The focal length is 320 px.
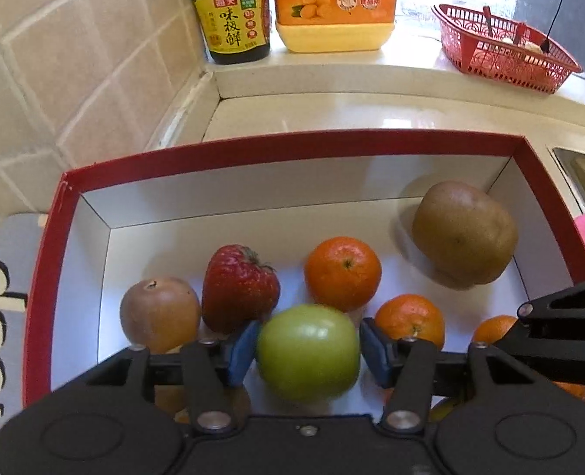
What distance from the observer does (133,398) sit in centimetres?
6.2

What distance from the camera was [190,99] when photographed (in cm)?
31.5

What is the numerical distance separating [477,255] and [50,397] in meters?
0.19

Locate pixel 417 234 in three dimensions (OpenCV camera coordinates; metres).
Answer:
(0.074, -0.002, 0.180)

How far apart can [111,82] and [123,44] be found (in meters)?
0.04

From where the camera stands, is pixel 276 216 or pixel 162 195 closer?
pixel 162 195

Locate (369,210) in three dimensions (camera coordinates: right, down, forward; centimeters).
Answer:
(5.3, -1.9, 21.8)

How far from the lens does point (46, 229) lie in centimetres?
13.9

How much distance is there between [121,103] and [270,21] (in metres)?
0.22

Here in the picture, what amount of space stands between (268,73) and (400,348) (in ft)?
1.15

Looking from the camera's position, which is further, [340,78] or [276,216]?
[340,78]

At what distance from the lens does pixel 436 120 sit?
1.094 feet

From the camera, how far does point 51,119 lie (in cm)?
14.0

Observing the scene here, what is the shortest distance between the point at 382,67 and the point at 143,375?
0.39 meters

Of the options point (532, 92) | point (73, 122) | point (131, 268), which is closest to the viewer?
point (73, 122)

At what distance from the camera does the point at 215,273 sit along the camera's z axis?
0.530ft

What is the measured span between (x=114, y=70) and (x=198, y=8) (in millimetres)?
167

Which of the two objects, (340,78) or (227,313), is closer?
(227,313)

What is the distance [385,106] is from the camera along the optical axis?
13.86 inches

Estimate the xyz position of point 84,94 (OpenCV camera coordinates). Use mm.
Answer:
(-137, -94, 164)

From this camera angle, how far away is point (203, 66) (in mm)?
347

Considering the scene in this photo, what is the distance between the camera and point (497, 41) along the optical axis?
26.0 centimetres

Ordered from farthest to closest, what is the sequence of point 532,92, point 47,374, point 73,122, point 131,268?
1. point 532,92
2. point 131,268
3. point 73,122
4. point 47,374
